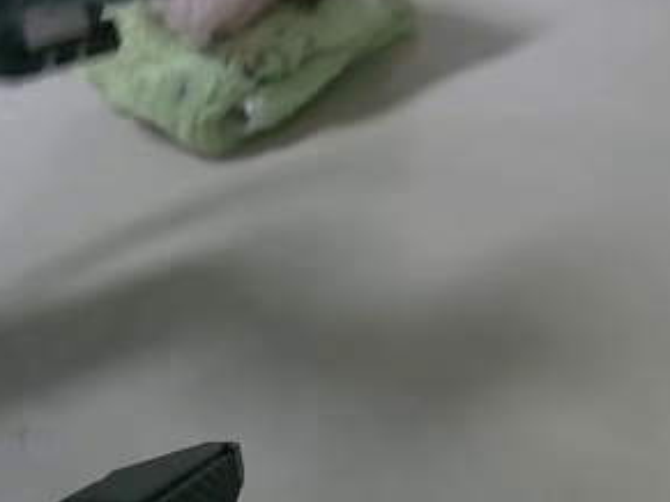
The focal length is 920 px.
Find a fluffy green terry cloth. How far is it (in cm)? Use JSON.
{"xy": [231, 90], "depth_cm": 41.1}
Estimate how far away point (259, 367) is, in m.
0.300
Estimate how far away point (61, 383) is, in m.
0.312
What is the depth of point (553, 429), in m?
0.267
